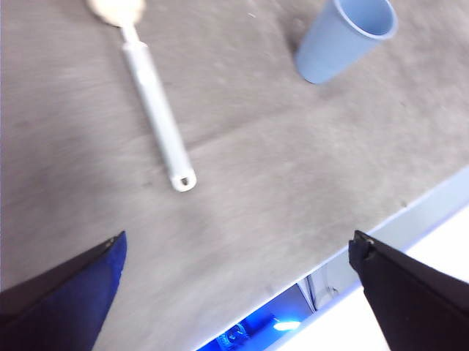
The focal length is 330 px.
What planar nudge makes the fingers point straight at the cup at [349, 27]?
1) 4.3 inches to the left / 3.7 inches down
2) 4.3 inches to the right / 3.7 inches up
3) 4.3 inches to the right / 3.7 inches down
4) 4.3 inches to the left / 3.7 inches up
Answer: 2
Follow the gripper's pointing line: does it get within 2 inches of the brush handle at [183, 178]?
1) No
2) Yes
Answer: 1
Estimate depth: the cup at [349, 27].
1) 58.4 inches
2) 13.2 inches
3) 27.8 inches
Answer: 2
how far do the fingers have to go forward to get to the brush handle at [183, 178]
1) 2.2 inches
2) 7.6 inches
3) 4.1 inches
4) 1.2 inches
Answer: 2
